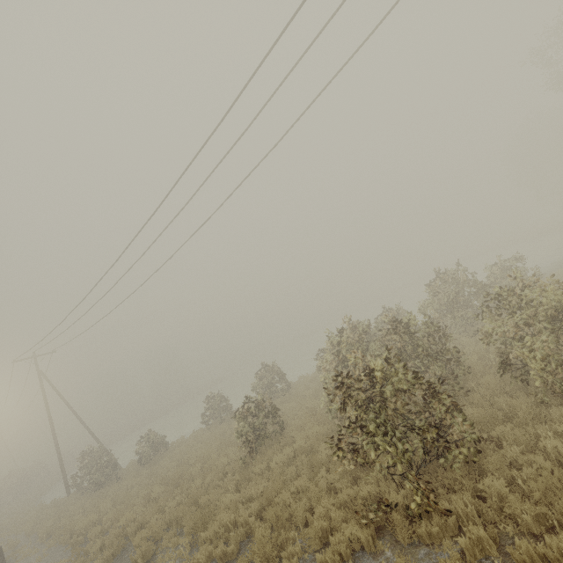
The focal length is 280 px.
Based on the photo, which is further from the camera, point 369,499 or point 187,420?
point 187,420

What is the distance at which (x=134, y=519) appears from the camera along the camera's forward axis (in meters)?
12.2

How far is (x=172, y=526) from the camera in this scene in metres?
10.0

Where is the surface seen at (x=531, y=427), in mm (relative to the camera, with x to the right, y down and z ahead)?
(5536, 3240, 6227)

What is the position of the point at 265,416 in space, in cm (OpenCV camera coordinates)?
(-71, 592, 1235)

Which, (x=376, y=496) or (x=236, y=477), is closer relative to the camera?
(x=376, y=496)

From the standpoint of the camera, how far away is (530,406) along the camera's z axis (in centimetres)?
705

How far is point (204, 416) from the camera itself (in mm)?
21797

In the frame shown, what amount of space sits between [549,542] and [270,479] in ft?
23.4

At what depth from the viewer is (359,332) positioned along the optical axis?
1167 cm

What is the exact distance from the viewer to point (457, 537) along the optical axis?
16.5ft

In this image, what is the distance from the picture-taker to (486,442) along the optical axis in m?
6.55

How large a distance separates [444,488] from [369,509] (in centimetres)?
191

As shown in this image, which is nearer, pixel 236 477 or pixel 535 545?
pixel 535 545

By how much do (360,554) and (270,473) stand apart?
5.20m

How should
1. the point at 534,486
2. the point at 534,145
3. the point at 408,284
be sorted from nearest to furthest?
the point at 534,486
the point at 534,145
the point at 408,284

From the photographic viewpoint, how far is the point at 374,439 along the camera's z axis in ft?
19.1

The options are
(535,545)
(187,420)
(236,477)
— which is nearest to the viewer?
(535,545)

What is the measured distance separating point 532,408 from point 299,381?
16756 millimetres

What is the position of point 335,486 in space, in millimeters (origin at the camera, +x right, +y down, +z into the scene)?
(1525, 5792, 7938)
